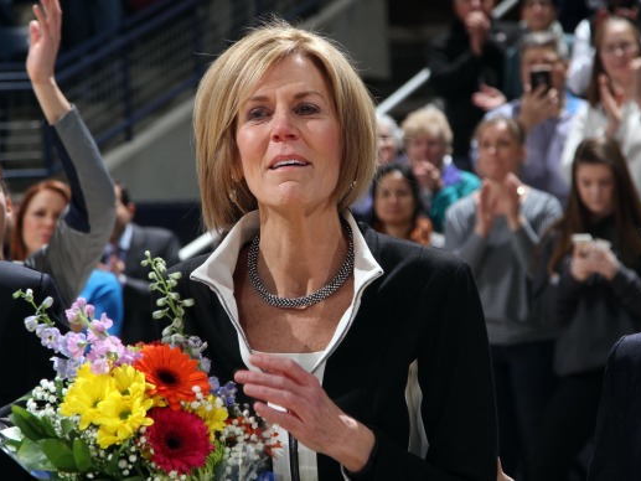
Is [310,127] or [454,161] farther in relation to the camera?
[454,161]

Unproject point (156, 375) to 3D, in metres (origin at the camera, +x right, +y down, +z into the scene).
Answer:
(-0.30, 0.25, 5.10)

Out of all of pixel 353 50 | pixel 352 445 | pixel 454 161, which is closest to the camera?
pixel 352 445

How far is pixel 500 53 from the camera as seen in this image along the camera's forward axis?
1771cm

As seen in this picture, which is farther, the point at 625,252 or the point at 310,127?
the point at 625,252

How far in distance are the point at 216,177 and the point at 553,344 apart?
652cm

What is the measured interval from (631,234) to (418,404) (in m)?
6.19

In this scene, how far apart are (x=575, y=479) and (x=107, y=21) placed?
33.5 feet

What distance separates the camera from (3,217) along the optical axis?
8.88 m

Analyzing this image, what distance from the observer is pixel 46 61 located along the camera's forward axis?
798cm

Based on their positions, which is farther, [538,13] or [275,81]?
[538,13]

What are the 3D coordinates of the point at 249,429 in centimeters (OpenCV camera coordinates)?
(-13, 35, 515)

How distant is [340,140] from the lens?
5606 millimetres

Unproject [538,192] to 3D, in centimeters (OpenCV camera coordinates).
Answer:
(101, -22, 1283)

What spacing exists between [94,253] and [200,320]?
301cm

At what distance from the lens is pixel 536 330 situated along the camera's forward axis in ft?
40.1

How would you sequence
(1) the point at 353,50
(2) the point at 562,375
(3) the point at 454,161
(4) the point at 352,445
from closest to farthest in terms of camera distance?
1. (4) the point at 352,445
2. (2) the point at 562,375
3. (3) the point at 454,161
4. (1) the point at 353,50

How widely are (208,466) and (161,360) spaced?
10.1 inches

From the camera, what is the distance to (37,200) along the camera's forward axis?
1145cm

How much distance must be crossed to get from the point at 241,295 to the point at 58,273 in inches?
118

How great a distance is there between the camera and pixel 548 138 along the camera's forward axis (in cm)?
1482

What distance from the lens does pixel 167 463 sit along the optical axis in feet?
16.1

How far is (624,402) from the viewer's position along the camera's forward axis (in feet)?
17.5
